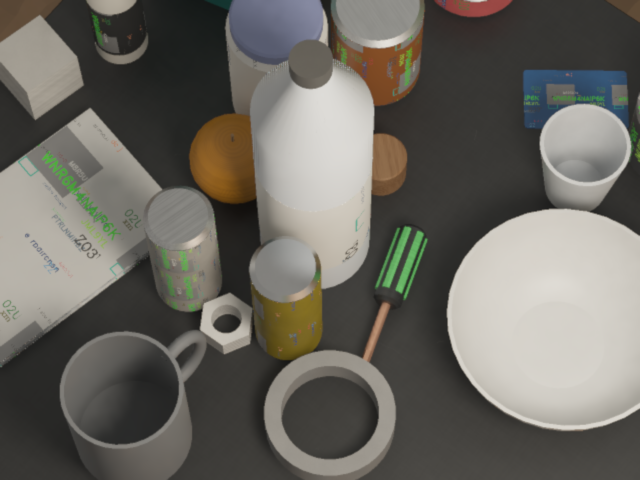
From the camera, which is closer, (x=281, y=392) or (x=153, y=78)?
(x=281, y=392)

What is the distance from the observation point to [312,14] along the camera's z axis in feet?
5.456

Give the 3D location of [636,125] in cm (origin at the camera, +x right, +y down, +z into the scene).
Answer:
(25.1, -9.1, 171.2)

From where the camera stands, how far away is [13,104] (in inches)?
70.69

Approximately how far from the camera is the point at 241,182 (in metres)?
1.709

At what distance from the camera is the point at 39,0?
259.9 cm

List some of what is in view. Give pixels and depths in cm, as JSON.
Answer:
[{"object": "block", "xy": [38, 67], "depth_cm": 175.2}, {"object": "can", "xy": [287, 297], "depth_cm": 158.4}]

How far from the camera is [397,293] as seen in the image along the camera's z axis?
170.4 cm

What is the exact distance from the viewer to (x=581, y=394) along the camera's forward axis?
1.687 metres

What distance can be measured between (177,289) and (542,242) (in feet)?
0.952

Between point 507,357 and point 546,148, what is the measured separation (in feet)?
0.554

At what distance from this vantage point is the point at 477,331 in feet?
5.554

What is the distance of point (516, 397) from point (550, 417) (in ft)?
0.107

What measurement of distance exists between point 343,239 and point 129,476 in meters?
0.242

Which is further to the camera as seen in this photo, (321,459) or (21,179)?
(21,179)

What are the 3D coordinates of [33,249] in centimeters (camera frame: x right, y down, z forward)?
(-23.0, 0.8, 173.4)

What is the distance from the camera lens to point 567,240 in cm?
170.6
